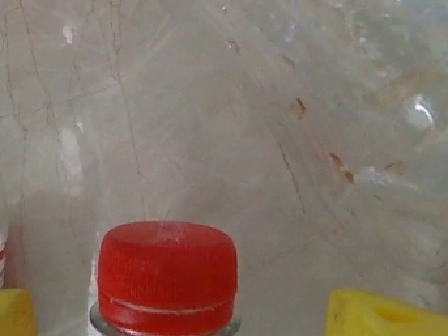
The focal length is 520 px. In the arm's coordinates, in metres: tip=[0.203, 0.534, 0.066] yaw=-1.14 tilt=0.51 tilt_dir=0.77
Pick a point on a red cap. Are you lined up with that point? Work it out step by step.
Red cap: at (167, 280)
Going straight down, the gripper lands at: (184, 308)
Error right in the image ≈ -0.003 m
Error up in the image ≈ 0.005 m
Image right, in the arm's axes = (cos(yaw), sin(yaw)) = (cos(-1.14), sin(-1.14)) = (0.418, -0.909)
Image up, in the arm's axes = (-sin(yaw), cos(yaw)) = (0.909, 0.418)
Move = error right · image right + error up · image up = -0.003 · (0.418, -0.909) + 0.005 · (0.909, 0.418) = (0.003, 0.005) m
New position = tip + move = (0.203, 0.534) + (0.003, 0.005) = (0.206, 0.539) m
Distance to move = √(0.003² + 0.005²) = 0.006 m
Lined up (within 0.02 m)? 0.006 < 0.02, so yes
